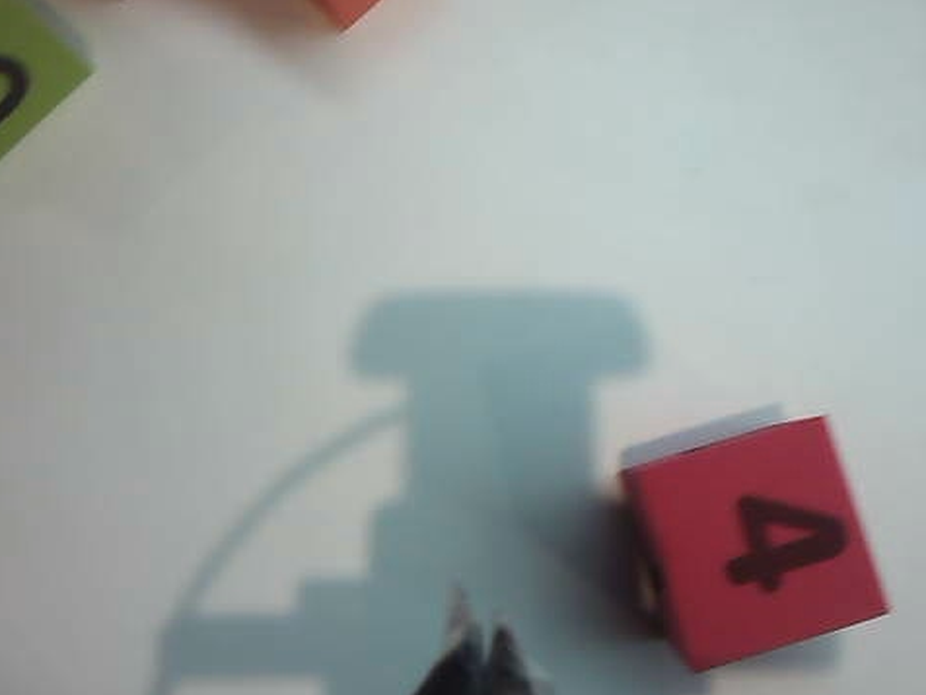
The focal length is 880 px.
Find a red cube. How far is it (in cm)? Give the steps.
Pixel: (751, 530)
Edges: (724, 441), (785, 646)
Apparent size = sqrt((785 - 724)^2 + (646 - 441)^2) = 214 px
Physical size ≈ 5.1 cm
Distance = focal length * physical size / apparent size = 880 * 5.1 / 214 = 21.0 cm
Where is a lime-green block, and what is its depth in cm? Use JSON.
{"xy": [6, 69], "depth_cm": 25.8}
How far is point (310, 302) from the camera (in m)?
0.28
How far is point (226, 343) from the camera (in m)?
0.27
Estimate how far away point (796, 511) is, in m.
0.22
